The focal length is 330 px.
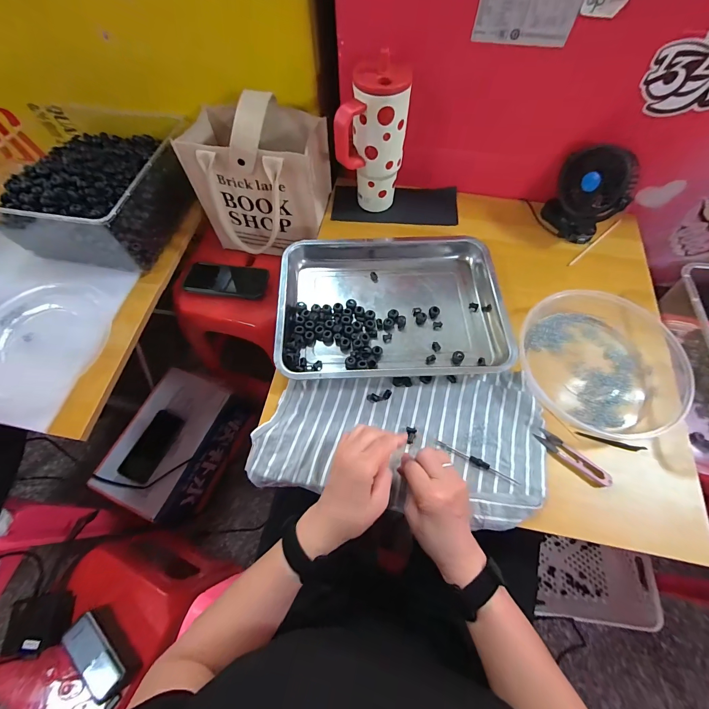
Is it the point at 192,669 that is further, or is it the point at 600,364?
the point at 600,364

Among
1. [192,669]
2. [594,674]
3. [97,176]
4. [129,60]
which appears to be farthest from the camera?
[129,60]

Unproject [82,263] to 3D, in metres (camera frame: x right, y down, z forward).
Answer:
(-0.512, -0.171, 0.620)

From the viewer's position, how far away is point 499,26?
0.445 m

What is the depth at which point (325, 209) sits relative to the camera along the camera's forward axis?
0.652m

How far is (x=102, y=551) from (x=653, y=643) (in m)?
1.233

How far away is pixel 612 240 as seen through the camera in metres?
0.610

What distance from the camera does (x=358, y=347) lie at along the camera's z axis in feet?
1.665

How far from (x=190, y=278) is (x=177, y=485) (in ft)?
1.547

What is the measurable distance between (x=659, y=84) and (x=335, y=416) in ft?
2.161

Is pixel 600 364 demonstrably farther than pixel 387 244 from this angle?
No

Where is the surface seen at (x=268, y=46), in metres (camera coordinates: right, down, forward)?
(-0.290, -1.037, 1.108)

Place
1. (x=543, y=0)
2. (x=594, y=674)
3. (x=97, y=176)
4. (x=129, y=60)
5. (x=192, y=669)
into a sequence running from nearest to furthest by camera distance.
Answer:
(x=192, y=669), (x=543, y=0), (x=97, y=176), (x=594, y=674), (x=129, y=60)

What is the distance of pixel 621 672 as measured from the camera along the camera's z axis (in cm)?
76.1

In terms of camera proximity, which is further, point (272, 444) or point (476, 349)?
point (476, 349)

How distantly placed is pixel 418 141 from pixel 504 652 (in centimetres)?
76.7

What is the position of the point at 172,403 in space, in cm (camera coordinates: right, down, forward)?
(-47.6, 12.7, 86.0)

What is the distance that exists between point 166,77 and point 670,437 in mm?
1510

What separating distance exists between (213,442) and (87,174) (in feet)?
1.990

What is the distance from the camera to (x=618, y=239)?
0.614 metres

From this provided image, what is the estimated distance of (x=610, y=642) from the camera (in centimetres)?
78.1

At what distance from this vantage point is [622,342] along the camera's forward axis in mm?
519

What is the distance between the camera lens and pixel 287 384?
0.494 meters
